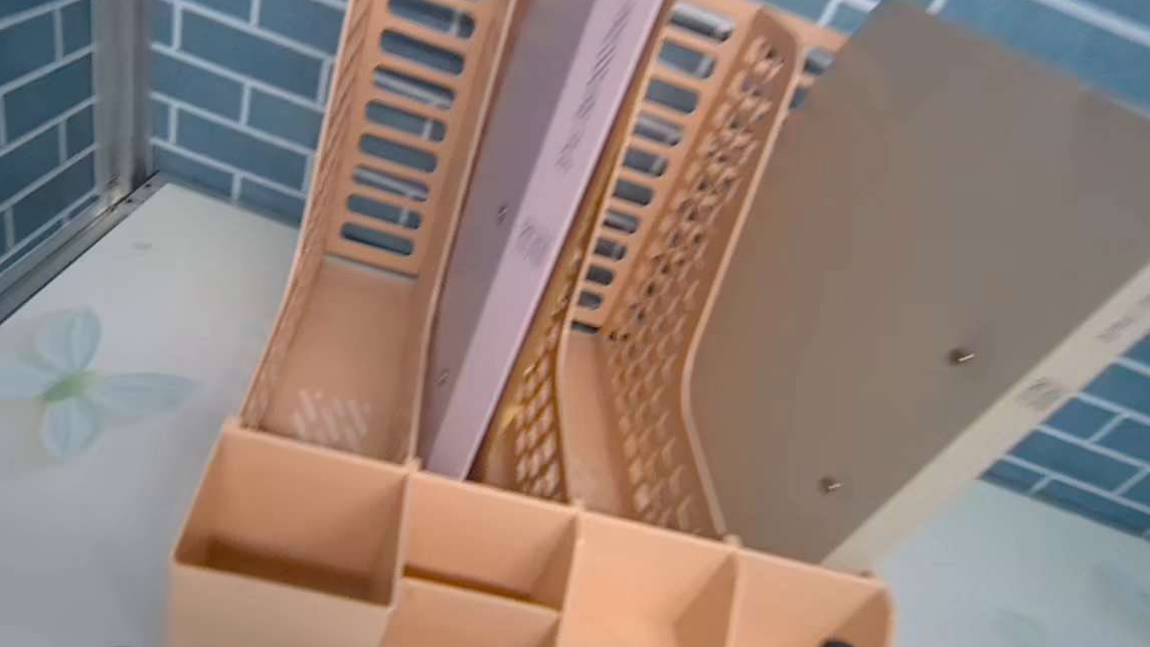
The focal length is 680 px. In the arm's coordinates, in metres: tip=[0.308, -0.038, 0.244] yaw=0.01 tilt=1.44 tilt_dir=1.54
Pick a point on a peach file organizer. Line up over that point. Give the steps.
Peach file organizer: at (387, 597)
Where the gripper would land: below the picture
Offset right in the picture ≈ 0.015 m
Offset up in the picture ≈ 0.098 m
Picture right, in the arm's axes = (cos(yaw), sin(yaw)) = (cos(0.01), sin(0.01)) = (1.000, 0.010)
Picture up, in the arm's axes = (-sin(yaw), cos(yaw)) = (-0.010, 1.000)
Move = offset right * picture right + offset up * picture up = 0.015 * (1.000, 0.010) + 0.098 * (-0.010, 1.000) = (0.014, 0.098) m
Target = tip + move = (0.308, -0.038) + (0.014, 0.098) = (0.322, 0.060) m
Distance to move = sqrt(0.014^2 + 0.098^2) = 0.099 m
Lined up before moving (within 0.02 m)? 0.099 >= 0.02, so no
